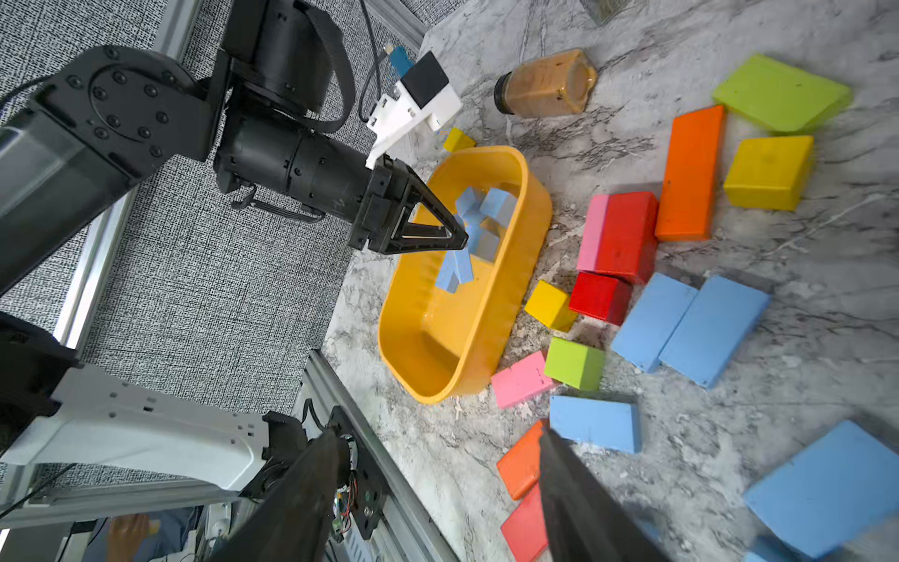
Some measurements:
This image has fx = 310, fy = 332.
For someone standing behind the camera and facing the same way, is the yellow cube at (x=769, y=172) to their right or left of the green block at (x=576, y=361)?
Right.
Compared with the yellow cube at (x=769, y=172), does the green block at (x=576, y=361) have more room between it and the photo's bottom edge?
No.
Does the yellow cube at (x=769, y=172) appear somewhere other than left of the photo's centre?
Yes.
Which way should the blue block at (x=657, y=313) slide to get closer to the centre of the photo, right or left?
Left.
